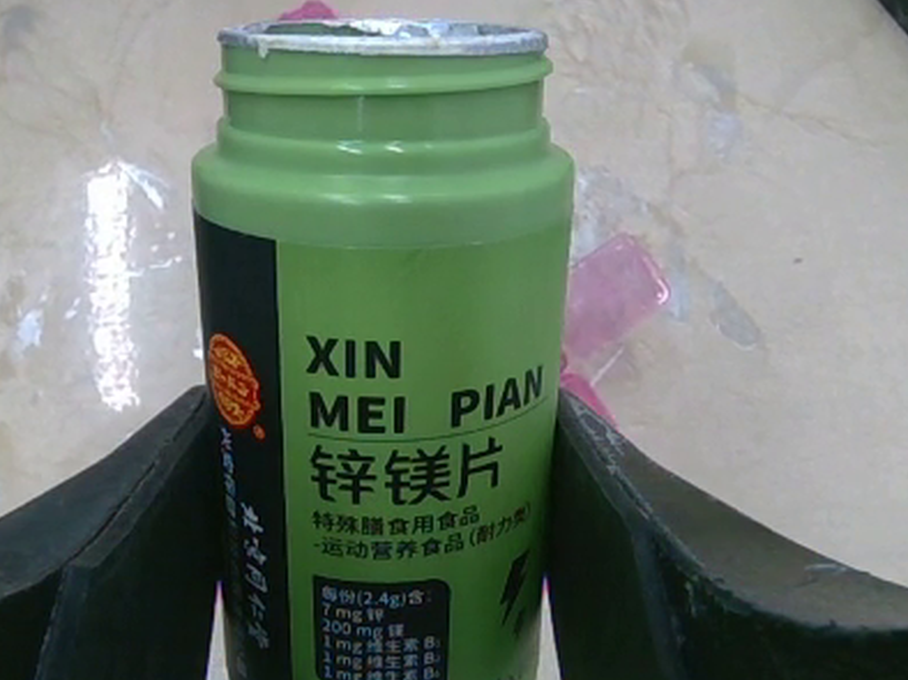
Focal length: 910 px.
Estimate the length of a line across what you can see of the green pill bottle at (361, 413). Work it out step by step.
Actual size ≈ 4.4 cm
Opposite edges: (215, 413), (554, 413)
Apparent size = 554 − 215 = 339 px
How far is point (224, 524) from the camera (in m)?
0.12
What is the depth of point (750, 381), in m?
0.33
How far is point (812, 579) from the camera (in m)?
0.07
